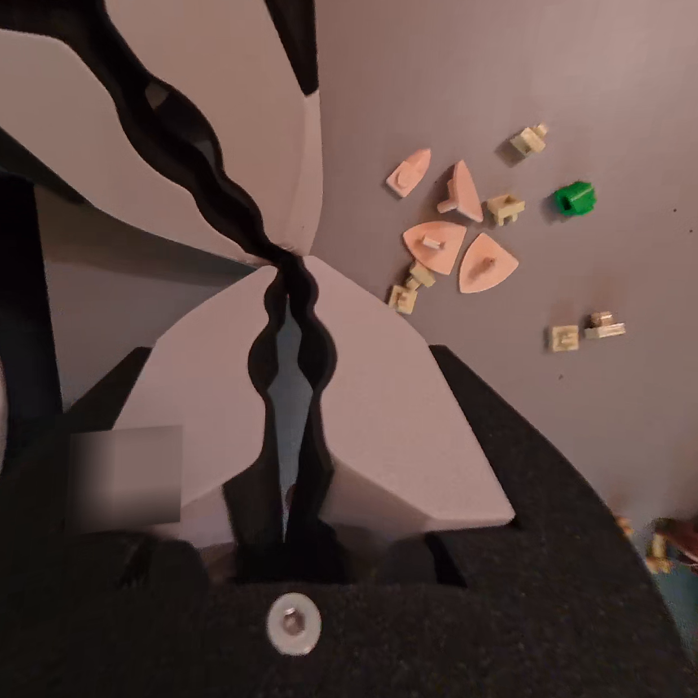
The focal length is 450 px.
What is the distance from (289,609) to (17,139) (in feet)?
0.34

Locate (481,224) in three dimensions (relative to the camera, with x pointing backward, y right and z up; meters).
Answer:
(-0.149, 0.041, 0.041)

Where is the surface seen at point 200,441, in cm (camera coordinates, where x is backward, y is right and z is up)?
(-7.4, -2.5, -1.5)

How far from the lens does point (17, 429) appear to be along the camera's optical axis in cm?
21.3

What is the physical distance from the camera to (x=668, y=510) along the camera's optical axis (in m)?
0.18

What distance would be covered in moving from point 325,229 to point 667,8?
11.9cm

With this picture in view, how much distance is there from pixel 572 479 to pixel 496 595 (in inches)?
0.95

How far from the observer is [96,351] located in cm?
14.7

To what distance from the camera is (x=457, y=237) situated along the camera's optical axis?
5.79 inches

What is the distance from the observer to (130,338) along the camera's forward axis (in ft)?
0.48

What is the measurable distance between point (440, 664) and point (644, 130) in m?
0.16

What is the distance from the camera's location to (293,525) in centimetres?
16.8

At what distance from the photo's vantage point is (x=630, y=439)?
0.17m

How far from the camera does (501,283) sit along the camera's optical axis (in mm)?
154

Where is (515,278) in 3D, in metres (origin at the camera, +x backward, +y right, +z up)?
(-0.154, 0.053, 0.024)

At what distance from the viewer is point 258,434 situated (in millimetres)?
76
